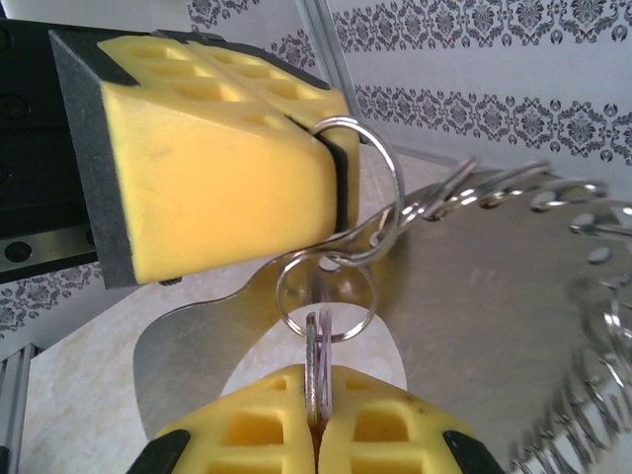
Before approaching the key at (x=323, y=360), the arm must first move 1 millimeter right and 19 millimeters up.
